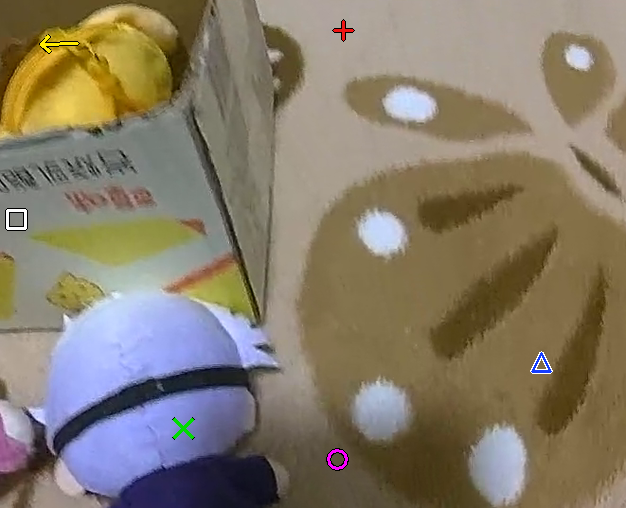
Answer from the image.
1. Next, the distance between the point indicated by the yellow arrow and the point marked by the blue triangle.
~0.229 m.
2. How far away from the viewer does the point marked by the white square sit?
~0.162 m.
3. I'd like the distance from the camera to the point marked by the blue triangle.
~0.208 m.
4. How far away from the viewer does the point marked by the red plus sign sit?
~0.346 m.
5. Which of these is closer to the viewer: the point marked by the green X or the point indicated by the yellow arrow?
The point marked by the green X.
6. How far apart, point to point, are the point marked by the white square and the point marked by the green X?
~0.082 m.
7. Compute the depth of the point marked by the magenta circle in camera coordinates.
~0.192 m.
